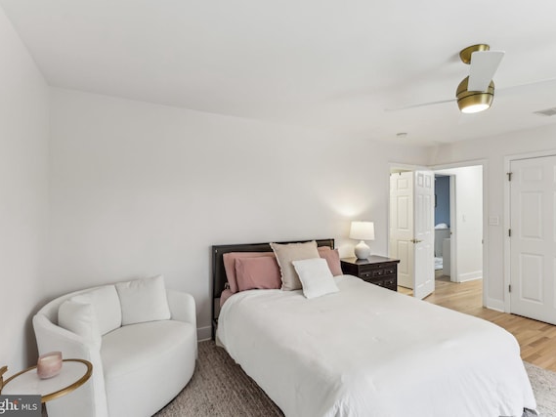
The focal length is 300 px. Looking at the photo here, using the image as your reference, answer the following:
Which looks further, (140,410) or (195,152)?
(195,152)

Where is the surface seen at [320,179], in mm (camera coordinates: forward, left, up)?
(4036, -581, 393)

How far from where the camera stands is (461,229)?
5775mm

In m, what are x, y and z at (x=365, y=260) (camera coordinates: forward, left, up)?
(3.92, -1.15, -0.68)

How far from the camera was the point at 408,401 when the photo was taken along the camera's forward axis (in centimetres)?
142

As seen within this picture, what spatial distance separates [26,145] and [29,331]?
4.39 ft

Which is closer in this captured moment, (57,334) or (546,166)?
(57,334)

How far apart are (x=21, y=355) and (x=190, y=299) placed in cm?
113

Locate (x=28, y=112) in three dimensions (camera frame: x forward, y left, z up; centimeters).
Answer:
(213, 171, 66)

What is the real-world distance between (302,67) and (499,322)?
388 centimetres

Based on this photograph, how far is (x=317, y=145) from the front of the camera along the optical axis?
4.01 m

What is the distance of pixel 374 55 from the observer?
205 centimetres

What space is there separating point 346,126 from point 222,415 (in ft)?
10.6

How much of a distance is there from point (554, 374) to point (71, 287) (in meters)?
4.25

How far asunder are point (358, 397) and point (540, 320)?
3.82 meters

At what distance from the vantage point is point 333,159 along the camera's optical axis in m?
4.16

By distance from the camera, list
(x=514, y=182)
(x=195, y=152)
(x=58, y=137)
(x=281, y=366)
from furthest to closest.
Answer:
(x=514, y=182)
(x=195, y=152)
(x=58, y=137)
(x=281, y=366)

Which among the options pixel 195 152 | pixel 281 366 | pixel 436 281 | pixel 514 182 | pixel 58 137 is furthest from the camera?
pixel 436 281

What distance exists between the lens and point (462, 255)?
5.81 metres

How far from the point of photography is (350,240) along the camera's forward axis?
425 cm

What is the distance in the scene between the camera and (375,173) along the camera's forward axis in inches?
178

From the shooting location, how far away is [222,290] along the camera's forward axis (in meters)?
3.27

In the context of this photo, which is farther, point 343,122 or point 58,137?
point 343,122
